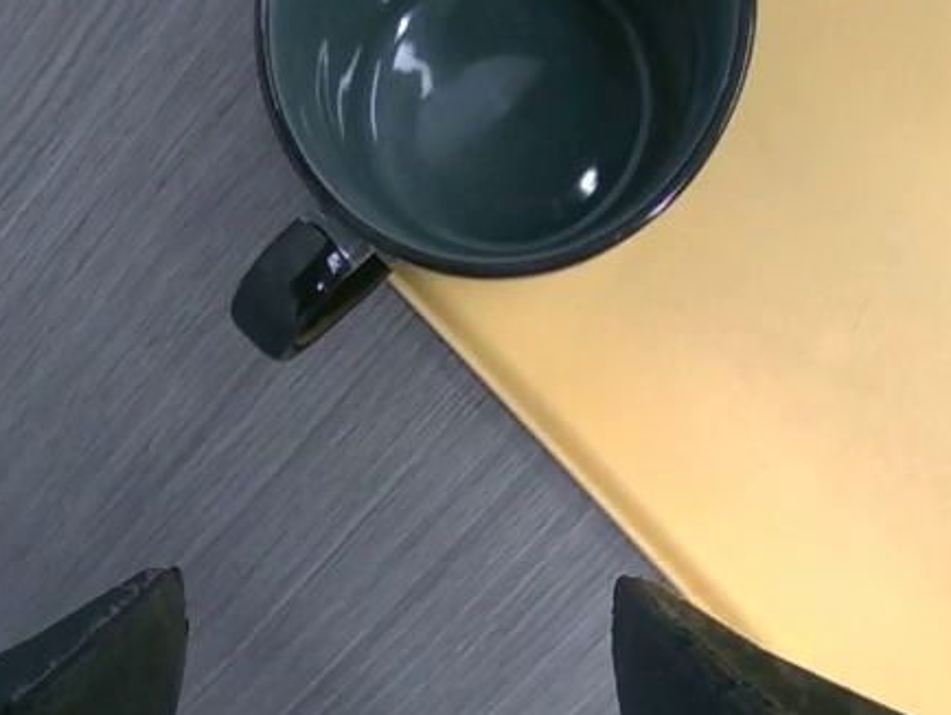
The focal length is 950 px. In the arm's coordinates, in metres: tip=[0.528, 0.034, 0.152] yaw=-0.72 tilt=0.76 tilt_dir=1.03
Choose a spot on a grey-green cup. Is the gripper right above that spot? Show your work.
Grey-green cup: at (505, 97)
Spot straight below the gripper: (472, 485)
Gap right in the image ≈ 0.009 m
Gap up in the image ≈ 0.105 m
Image right, in the arm's axes = (cos(yaw), sin(yaw)) = (cos(-0.72), sin(-0.72)) = (0.752, -0.659)
Image up, in the arm's axes = (-sin(yaw), cos(yaw)) = (0.659, 0.752)
Move = gap right · image right + gap up · image up = 0.009 · (0.752, -0.659) + 0.105 · (0.659, 0.752) = (0.076, 0.073) m
Goal = tip + move = (0.528, 0.034) + (0.076, 0.073) = (0.604, 0.107) m
Distance to move = √(0.076² + 0.073²) = 0.105 m
Lined up (within 0.02 m)? 0.105 ≥ 0.02, so no
